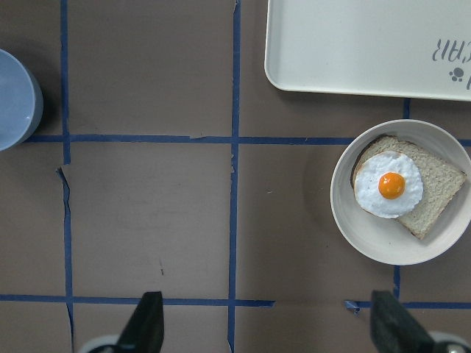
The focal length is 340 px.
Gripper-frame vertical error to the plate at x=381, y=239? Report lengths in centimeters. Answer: Move 6.7 cm down.
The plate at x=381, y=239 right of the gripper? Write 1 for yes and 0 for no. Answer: 1
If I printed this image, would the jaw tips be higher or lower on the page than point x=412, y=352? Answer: In the image, the jaw tips appear higher than point x=412, y=352.
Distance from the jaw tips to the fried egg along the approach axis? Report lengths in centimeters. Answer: About 29.6 cm along the axis.
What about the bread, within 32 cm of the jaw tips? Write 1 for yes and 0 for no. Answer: 0
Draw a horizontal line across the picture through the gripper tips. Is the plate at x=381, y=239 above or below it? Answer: In the picture, the plate at x=381, y=239 is above the gripper tips.
